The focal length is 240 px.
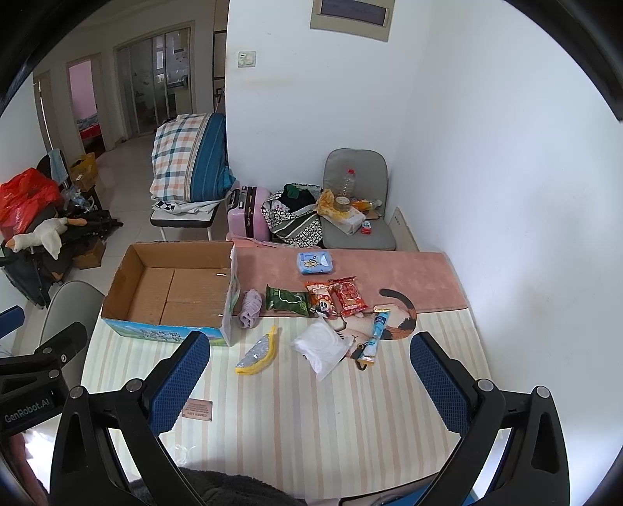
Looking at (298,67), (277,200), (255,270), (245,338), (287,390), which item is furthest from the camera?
(277,200)

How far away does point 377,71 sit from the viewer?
87.7cm

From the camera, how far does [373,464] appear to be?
0.377 metres

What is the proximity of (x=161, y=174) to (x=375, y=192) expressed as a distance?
129.1cm

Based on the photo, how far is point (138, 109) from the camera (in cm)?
291.3

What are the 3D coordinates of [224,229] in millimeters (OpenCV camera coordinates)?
(-650, -262, 1741)

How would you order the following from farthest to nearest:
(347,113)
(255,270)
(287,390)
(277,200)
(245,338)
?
(277,200) > (347,113) > (255,270) > (245,338) > (287,390)

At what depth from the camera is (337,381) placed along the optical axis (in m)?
0.511

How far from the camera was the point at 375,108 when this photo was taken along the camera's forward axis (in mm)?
1043

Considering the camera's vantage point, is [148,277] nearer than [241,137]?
Yes

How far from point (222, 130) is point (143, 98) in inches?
145.34

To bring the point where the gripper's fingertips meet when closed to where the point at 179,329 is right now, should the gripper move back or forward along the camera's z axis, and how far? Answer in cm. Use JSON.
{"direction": "forward", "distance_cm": 31.2}

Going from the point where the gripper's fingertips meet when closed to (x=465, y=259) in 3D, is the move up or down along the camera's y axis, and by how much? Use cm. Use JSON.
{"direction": "up", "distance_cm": 5.1}

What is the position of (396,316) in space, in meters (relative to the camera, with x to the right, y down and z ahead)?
(0.248, 0.150, 0.641)

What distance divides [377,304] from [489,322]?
381mm

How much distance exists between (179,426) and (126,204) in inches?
96.61

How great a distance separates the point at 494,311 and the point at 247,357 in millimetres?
706

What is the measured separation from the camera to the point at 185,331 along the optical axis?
450 mm

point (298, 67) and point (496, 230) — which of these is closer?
point (496, 230)

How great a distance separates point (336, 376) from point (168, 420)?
1.687 ft

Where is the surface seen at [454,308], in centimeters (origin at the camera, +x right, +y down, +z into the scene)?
(47.6, 14.5, 67.4)

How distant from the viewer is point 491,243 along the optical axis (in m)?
0.586

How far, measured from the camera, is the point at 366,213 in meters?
1.374

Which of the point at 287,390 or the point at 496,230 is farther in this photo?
the point at 496,230

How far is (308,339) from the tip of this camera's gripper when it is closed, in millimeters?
415

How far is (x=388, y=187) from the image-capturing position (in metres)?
1.385

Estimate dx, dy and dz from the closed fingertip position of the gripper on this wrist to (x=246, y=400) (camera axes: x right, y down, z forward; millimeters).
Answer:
(-141, 267, 329)
